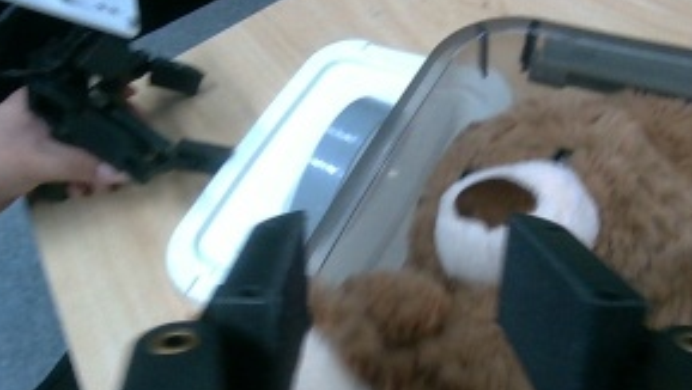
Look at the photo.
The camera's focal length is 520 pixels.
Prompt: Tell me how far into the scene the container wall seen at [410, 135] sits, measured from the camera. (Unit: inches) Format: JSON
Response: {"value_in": 8.5}

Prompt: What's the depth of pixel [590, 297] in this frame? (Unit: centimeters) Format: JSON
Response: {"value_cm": 7.2}

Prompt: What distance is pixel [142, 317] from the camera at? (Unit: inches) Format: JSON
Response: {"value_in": 13.0}

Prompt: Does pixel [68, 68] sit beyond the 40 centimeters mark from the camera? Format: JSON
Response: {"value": false}

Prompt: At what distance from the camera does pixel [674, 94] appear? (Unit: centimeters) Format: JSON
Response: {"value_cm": 21.5}

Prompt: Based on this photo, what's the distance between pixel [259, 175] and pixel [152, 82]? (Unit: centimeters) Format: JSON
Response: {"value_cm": 12.4}

